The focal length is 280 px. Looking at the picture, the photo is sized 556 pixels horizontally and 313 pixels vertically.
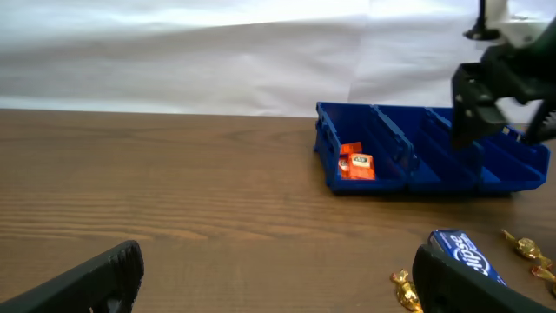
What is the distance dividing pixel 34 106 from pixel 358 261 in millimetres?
694

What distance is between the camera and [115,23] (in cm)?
51.3

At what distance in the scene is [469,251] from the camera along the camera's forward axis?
0.292 metres

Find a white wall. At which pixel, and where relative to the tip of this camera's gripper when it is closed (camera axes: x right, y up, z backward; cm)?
(174, 52), offset (-19.0, 23.9, -44.8)

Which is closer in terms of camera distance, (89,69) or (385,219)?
(385,219)

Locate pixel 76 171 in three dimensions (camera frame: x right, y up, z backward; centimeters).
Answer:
(-28.9, -2.1, -41.4)

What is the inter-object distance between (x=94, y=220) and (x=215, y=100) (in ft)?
1.121

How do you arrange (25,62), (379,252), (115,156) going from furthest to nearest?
1. (25,62)
2. (115,156)
3. (379,252)

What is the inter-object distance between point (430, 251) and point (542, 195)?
0.503 m

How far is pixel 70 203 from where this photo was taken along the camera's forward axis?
0.357 meters

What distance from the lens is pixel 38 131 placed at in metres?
0.509

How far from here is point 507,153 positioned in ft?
1.403

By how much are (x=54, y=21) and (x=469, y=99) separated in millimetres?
664

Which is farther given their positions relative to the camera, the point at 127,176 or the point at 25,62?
the point at 25,62

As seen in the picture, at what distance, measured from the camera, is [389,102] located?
61.4 cm

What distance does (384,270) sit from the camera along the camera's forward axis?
0.296 metres

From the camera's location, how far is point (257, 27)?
1.726 ft

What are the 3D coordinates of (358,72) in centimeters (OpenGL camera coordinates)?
(17.7, 17.4, -57.6)
